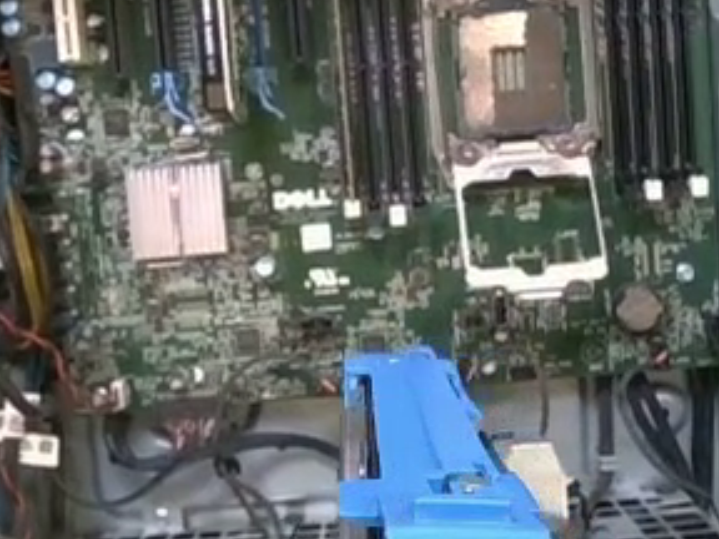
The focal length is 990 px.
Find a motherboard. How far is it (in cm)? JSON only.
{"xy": [353, 11], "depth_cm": 45.2}
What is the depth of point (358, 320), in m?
0.468
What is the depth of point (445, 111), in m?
0.456
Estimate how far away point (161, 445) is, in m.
0.485
